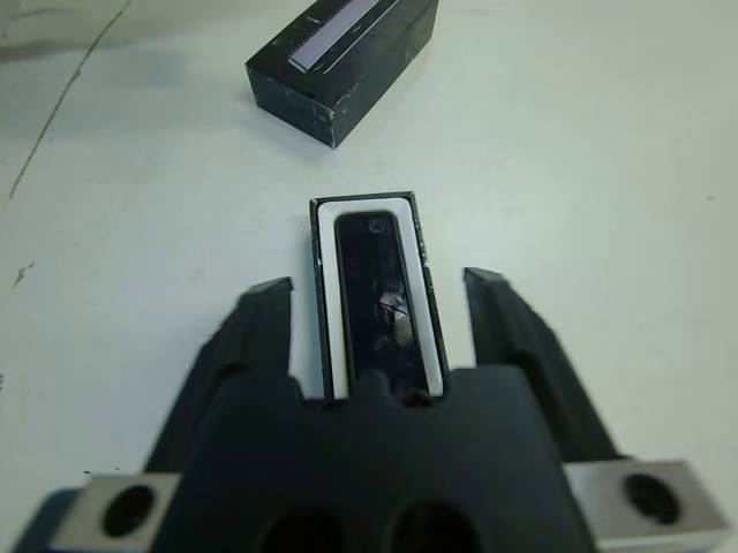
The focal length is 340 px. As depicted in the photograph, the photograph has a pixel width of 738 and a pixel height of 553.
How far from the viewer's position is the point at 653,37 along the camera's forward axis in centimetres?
24.4

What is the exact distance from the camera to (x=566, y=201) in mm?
189

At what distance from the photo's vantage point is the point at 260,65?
172 mm

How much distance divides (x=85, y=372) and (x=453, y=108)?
0.754 feet

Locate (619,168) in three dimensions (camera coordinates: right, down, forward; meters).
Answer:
(0.140, -0.075, 0.200)

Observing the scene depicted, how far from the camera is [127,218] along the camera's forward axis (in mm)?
167

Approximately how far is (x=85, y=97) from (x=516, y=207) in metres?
0.249

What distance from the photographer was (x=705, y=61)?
242mm

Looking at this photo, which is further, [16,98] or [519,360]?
[16,98]

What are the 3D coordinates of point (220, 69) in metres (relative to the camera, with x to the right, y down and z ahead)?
(-0.095, -0.134, 0.201)

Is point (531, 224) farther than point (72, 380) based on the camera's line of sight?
Yes

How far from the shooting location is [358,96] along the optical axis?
0.179 m

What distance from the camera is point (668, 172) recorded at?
0.202 metres

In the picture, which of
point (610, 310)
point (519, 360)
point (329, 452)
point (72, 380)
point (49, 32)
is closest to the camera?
point (329, 452)

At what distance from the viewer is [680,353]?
0.545ft

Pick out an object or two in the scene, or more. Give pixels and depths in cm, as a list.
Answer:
- box [325,293]: 14.1 cm

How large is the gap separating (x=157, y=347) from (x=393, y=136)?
16.0 centimetres

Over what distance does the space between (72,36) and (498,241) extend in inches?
11.35
